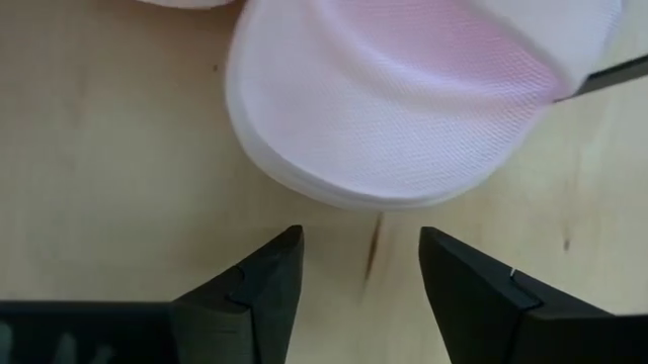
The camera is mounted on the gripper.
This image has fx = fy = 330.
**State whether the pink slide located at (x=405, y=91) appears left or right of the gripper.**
right

